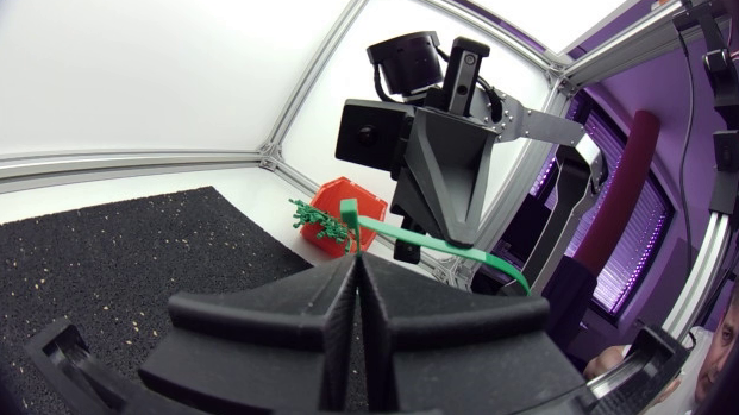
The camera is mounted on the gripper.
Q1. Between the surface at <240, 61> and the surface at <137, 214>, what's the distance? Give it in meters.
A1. 0.42 m

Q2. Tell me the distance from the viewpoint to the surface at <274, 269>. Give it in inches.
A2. 16 in

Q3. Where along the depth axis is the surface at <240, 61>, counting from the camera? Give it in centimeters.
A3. 50 cm

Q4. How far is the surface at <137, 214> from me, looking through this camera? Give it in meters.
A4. 0.28 m

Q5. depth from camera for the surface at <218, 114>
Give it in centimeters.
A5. 55 cm

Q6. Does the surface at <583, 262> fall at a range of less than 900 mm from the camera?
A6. no

